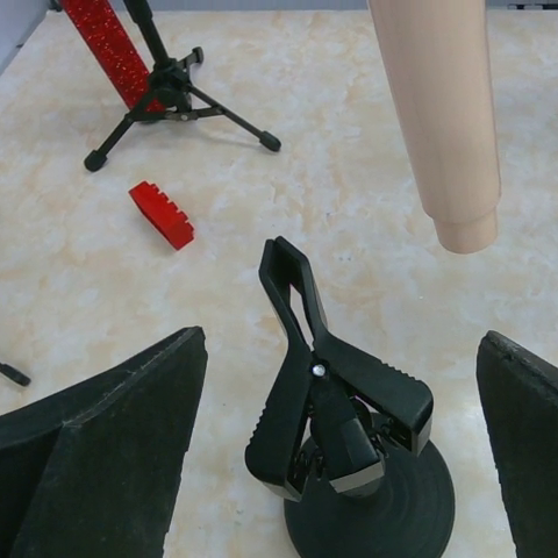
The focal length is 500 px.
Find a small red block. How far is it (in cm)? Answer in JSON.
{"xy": [161, 215], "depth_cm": 43.4}
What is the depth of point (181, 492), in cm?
34.4
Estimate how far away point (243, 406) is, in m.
0.37
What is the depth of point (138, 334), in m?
0.41
